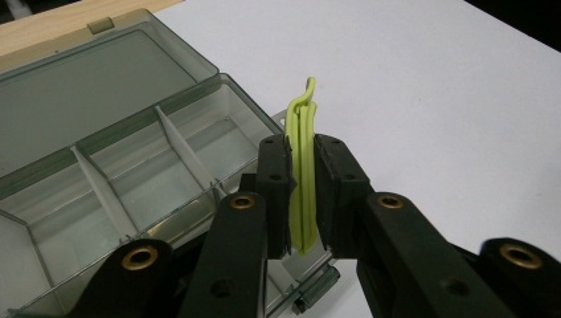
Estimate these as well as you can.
Input: Pick the nearer of the point at (97,138) and the point at (445,48). Use a full sentence.
Output: Weighing the point at (97,138) against the point at (445,48) for camera distance, the nearer is the point at (97,138).
Input: closest to cam between the point at (224,186) and the point at (430,27)? Use a full sentence.
Output: Depth-wise, of the point at (224,186) and the point at (430,27), the nearer is the point at (224,186).
Input: Give the pixel coordinates of a grey translucent box.
Output: (121,186)
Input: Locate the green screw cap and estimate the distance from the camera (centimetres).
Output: I don't see any green screw cap in this image.
